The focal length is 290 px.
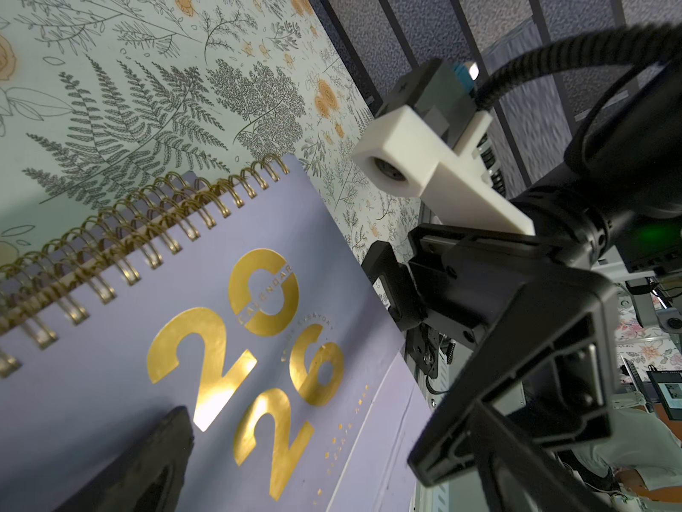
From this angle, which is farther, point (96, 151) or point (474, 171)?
point (96, 151)

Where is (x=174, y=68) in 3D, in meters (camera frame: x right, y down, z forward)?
(-0.131, -0.138, 0.218)

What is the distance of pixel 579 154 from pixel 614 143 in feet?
0.049

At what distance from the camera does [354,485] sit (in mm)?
148

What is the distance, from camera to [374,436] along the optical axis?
0.165 meters

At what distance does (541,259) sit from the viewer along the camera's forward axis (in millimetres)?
120

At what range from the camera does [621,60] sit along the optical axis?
10.2cm

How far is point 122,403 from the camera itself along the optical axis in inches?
3.32

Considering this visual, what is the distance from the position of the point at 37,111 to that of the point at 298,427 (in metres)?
0.198

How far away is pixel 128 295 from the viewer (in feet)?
0.293

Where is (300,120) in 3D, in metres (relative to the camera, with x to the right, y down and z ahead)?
(-0.049, -0.153, 0.343)

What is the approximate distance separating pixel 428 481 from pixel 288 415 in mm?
59

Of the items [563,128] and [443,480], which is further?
[563,128]

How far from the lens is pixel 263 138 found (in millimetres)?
280

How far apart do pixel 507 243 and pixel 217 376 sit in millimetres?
137

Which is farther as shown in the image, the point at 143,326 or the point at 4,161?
the point at 4,161

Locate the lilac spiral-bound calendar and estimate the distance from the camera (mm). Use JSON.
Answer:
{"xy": [128, 363], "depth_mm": 87}

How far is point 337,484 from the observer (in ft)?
0.458
